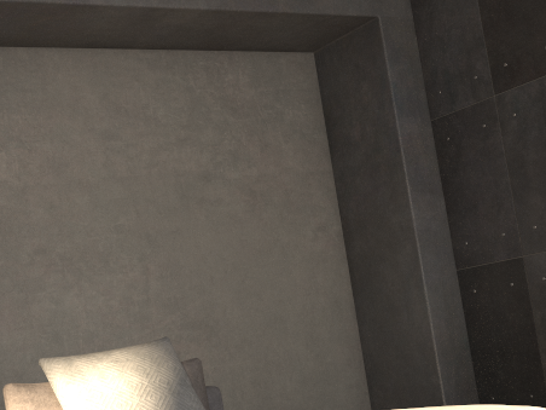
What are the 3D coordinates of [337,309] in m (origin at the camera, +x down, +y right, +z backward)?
(0.73, 0.45, -7.54)

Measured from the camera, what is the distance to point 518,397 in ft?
22.3

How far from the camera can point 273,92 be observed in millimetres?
7600

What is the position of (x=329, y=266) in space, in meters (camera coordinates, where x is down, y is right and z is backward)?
(0.44, 0.39, -7.57)

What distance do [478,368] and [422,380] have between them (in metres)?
0.37

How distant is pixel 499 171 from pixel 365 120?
3.40 feet

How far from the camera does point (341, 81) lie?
7.63m

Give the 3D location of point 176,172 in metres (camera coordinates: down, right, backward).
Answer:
(-0.21, -0.64, -7.03)

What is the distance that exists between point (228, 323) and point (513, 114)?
222 cm

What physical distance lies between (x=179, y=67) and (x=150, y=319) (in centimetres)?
173

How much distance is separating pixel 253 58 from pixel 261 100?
0.31 meters

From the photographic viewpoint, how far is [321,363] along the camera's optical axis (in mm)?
7369

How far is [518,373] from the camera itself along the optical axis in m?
6.80

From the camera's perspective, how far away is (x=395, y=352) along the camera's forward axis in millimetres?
7288

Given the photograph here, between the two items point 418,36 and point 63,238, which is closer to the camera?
point 63,238

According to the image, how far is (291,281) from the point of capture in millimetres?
7367

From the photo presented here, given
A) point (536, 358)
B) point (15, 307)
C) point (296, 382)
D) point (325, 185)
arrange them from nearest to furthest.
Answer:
point (15, 307), point (536, 358), point (296, 382), point (325, 185)

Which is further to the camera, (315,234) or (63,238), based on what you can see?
(315,234)

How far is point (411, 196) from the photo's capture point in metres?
7.12

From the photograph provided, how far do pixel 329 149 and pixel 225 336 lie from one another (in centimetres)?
165

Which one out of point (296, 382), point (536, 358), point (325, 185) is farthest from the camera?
point (325, 185)

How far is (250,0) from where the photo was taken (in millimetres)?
6701
